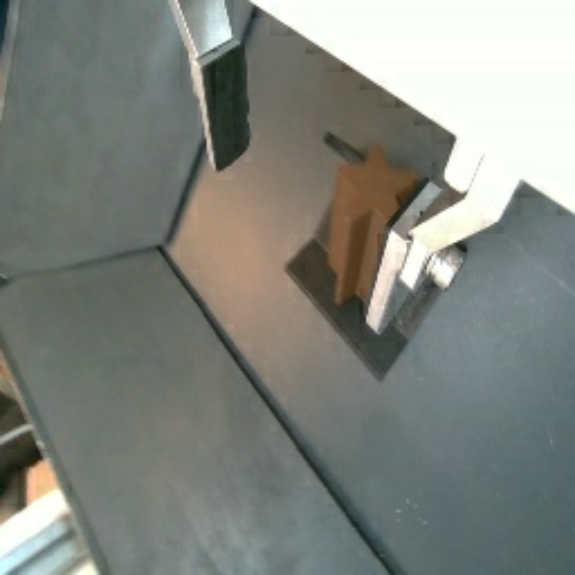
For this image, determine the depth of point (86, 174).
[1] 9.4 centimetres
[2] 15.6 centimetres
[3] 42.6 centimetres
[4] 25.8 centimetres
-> [3]
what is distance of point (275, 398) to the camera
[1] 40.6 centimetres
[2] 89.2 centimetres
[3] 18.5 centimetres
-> [1]
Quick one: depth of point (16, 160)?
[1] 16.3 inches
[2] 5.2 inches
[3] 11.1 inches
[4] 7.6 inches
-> [1]
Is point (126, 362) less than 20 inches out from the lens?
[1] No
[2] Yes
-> [2]
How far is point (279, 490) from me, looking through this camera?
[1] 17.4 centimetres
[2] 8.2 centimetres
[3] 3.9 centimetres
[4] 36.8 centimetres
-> [4]
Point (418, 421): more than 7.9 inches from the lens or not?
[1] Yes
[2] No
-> [1]
